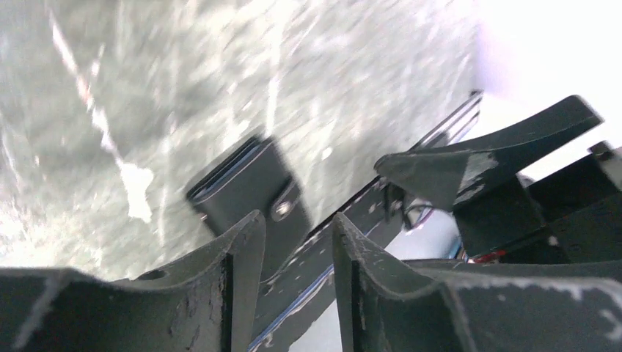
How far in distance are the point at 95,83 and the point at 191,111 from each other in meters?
0.053

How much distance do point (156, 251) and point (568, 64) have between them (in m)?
0.675

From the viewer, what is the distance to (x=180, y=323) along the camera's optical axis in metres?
0.054

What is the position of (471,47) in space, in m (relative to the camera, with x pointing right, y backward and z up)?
(0.278, -0.541, 0.225)

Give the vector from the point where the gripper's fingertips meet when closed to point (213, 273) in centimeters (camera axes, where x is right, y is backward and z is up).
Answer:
(-1.7, 7.3, -0.6)

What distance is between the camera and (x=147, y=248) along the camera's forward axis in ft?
0.659

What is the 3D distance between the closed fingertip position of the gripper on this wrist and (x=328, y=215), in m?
0.199

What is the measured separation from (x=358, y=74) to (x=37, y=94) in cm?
25.6

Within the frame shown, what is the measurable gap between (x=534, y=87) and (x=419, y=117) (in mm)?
297

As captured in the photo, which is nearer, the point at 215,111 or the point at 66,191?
the point at 66,191

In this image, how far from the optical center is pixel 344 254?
0.313ft

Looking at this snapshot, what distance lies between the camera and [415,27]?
383mm

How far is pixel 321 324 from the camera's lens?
387 mm

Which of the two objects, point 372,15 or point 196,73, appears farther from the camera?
point 372,15

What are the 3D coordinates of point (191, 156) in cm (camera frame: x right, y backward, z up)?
(-7.8, -20.7, 1.4)

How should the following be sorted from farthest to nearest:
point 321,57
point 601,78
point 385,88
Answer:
1. point 601,78
2. point 385,88
3. point 321,57

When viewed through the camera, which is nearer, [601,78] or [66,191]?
[66,191]

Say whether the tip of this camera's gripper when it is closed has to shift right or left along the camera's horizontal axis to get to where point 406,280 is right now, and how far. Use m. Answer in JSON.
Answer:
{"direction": "right", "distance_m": 0.027}

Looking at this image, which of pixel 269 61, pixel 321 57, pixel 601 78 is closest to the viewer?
pixel 269 61

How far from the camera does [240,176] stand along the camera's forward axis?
218mm

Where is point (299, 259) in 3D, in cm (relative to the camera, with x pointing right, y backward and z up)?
(-1.1, -32.6, -8.4)

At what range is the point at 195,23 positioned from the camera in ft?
0.615

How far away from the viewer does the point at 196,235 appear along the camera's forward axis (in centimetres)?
22.7

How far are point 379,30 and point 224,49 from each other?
0.192m

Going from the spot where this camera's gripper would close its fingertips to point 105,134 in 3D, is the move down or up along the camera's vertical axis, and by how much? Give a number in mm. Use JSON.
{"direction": "up", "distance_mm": 41}

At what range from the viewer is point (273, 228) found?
25.4 cm

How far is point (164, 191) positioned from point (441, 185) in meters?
0.180
